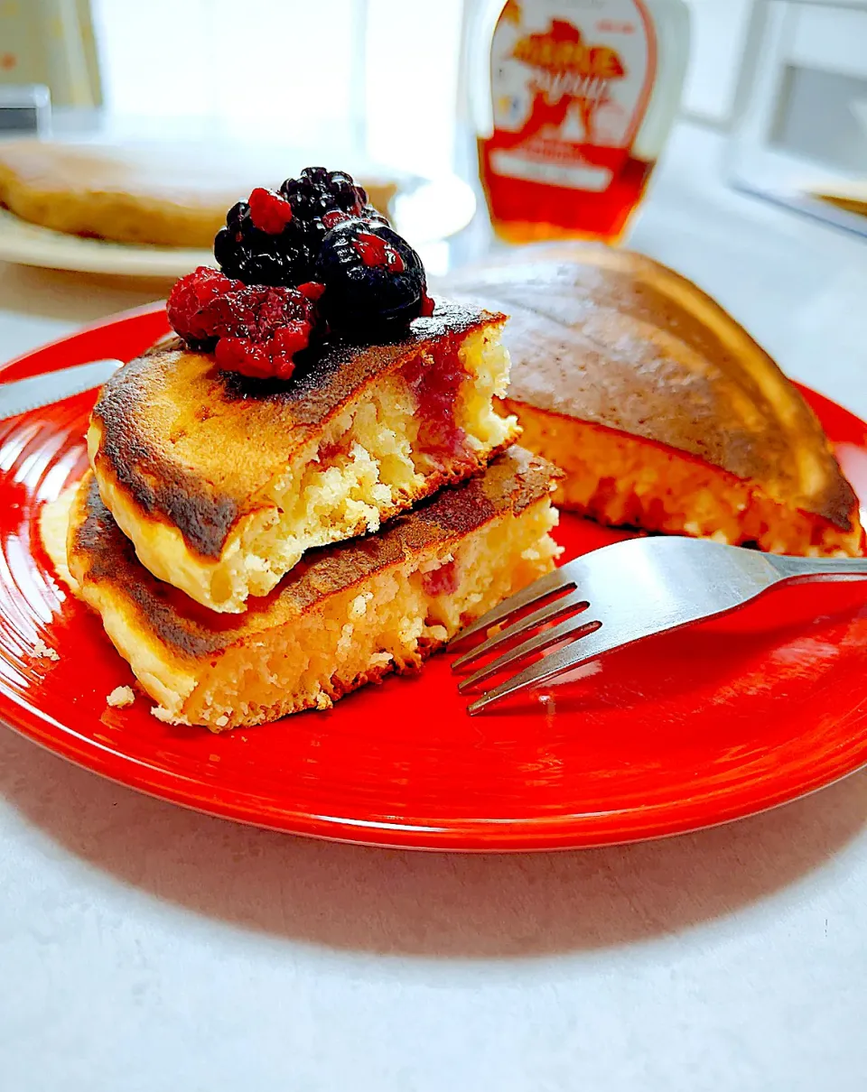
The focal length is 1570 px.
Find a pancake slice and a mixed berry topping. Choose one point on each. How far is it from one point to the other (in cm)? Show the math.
Pancake slice: at (312, 599), depth ≈ 31.7 cm
Mixed berry topping: at (299, 276), depth ≈ 33.8 cm
Difference across the image ≈ 6.9 cm
Depth difference = 33.8 - 31.7 = 2.1 cm
Distance = √(difference across the image² + depth difference²) = √(6.9² + 2.1²) = 7.2 cm
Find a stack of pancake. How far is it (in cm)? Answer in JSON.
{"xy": [301, 515], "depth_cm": 32.0}
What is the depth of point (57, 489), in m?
0.37
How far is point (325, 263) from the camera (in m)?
0.33
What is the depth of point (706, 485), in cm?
38.9
